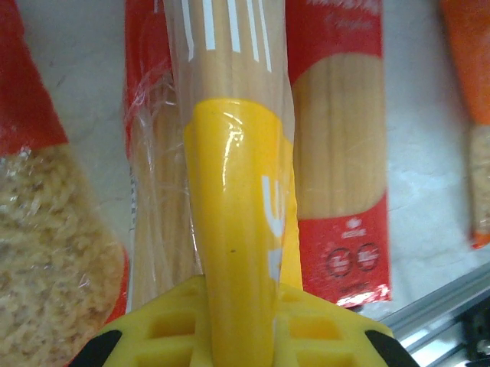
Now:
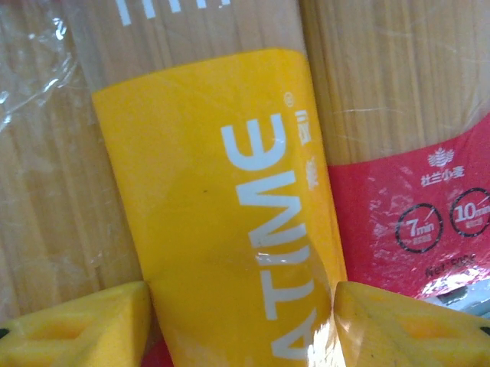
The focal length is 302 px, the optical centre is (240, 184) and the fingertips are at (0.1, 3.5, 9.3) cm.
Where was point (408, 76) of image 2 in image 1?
[341, 177]
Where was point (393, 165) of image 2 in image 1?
[330, 224]
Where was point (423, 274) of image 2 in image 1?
[340, 291]
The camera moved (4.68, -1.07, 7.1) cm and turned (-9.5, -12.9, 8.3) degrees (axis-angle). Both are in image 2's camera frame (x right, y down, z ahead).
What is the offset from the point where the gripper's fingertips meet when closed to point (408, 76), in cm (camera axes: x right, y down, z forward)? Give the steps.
Match in image 1: (341, 177)
Lens distortion: small
Without the rotation = (341, 177) rotated by (9.5, 12.9, -8.3) degrees = (421, 100)
Parallax in y = 100 - 76 = 24 px
Pixels from centre = 100 - 184 = -84 px
Depth = (focal length * move down - pixels from centre * move ahead) / parallax = (302 * (-1.07) - (-84) * 7.1) / 24 = (-323.14 - (-596.4)) / 24 = 273.26 / 24 = 11.4 cm
Right of the camera = (x - centre x) * depth / focal length = (408 - 240) * 11.4 / 302 = 6.3 cm
Down from the camera = (y - centre y) * depth / focal length = (76 - 184) * 11.4 / 302 = -4.1 cm
From the fingertips = (right, down, depth) - fingertips = (6.3, -4.1, 11.4) - (0.1, 3.5, 9.3) = (6.2, -7.6, 2.1) cm
Between the fingers? no
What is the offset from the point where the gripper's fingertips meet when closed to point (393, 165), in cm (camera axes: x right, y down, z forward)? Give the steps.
Match in image 1: (330, 224)
Lens distortion: small, but there's too little parallax to triangulate reliably
Depth ≈ 11.0 cm
Right of the camera = (x - centre x) * depth / focal length = (393 - 240) * 11.0 / 302 = 5.6 cm
Down from the camera = (y - centre y) * depth / focal length = (165 - 184) * 11.0 / 302 = -0.7 cm
From the fingertips = (right, down, depth) - fingertips = (5.6, -0.7, 11.0) - (0.1, 3.5, 9.3) = (5.5, -4.2, 1.7) cm
Between the fingers? no
